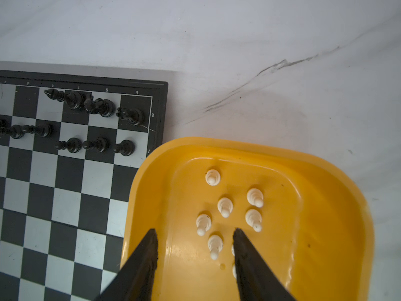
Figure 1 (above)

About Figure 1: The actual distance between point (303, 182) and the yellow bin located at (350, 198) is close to 4.9 centimeters.
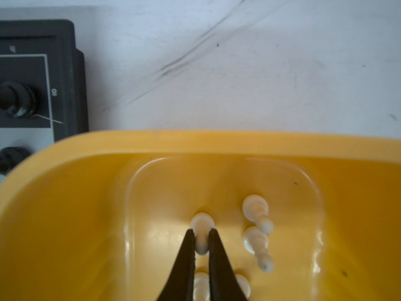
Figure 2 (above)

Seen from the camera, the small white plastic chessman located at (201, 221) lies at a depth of 10.8 centimeters.
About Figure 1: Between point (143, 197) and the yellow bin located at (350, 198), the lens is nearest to the yellow bin located at (350, 198).
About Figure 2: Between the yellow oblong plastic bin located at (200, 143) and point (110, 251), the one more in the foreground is the yellow oblong plastic bin located at (200, 143).
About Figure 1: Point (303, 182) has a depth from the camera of 16.1 centimeters.
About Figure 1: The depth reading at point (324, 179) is 12.3 centimeters.
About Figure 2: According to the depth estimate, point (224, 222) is 11.2 centimeters from the camera.
